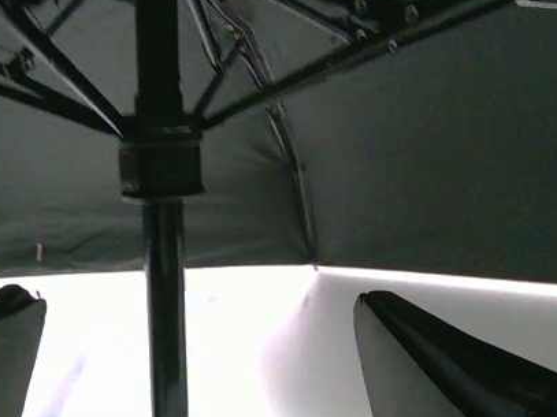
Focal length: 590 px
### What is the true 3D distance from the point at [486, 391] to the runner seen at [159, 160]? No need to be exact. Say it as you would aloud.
eighty-nine millimetres

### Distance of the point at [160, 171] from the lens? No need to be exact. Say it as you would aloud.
one hundred forty-two millimetres

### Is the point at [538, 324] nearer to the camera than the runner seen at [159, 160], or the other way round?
the runner seen at [159, 160]

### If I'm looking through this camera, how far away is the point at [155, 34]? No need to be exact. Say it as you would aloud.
one hundred forty millimetres

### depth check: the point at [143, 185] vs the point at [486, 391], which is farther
the point at [143, 185]

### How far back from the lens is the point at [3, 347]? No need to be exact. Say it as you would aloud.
one hundred fourteen millimetres

